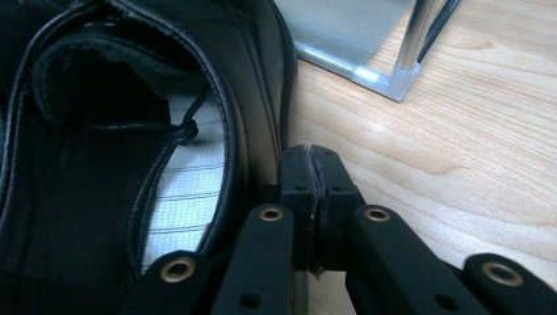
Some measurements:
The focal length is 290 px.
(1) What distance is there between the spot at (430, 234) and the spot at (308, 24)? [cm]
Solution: 16.9 centimeters
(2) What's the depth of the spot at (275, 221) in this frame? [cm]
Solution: 7.0 centimeters
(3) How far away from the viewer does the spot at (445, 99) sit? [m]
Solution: 0.179 meters
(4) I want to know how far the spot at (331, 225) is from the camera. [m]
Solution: 0.081 meters
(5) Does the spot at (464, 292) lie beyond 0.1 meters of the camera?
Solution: No
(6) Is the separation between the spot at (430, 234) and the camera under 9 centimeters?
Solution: No
